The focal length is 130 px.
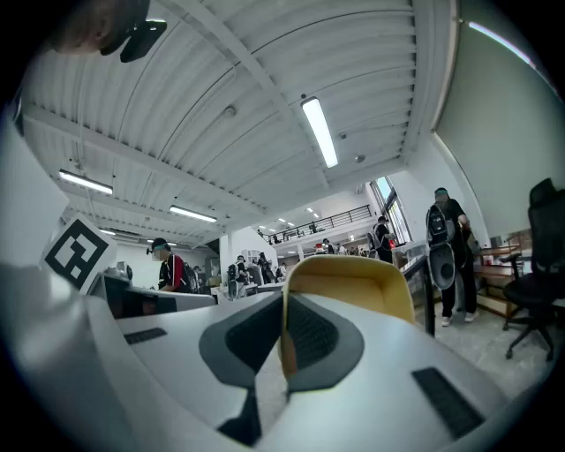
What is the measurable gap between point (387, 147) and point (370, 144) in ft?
1.67

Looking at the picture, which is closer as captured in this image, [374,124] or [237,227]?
[374,124]

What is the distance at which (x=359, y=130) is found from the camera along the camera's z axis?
1707 mm

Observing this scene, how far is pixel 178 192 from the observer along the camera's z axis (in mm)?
2366

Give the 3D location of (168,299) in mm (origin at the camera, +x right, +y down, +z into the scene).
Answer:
(-115, 75, 97)

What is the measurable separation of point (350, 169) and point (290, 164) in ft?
4.69

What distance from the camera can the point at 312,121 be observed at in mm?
1256

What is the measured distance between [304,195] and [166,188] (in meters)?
3.15

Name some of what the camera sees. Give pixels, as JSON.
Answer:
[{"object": "tan container", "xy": [353, 284]}]

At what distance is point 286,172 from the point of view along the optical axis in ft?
8.31

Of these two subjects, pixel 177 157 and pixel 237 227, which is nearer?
pixel 177 157

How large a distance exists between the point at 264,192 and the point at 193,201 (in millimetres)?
1727

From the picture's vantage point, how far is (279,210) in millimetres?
3690

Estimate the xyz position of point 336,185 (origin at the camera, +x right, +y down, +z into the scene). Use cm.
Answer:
(123.7, -90.8, 293.5)

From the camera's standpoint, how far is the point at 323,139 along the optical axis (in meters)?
1.52

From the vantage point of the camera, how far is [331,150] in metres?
1.69

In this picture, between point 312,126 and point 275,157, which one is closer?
point 312,126

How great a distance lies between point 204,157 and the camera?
1.80 meters
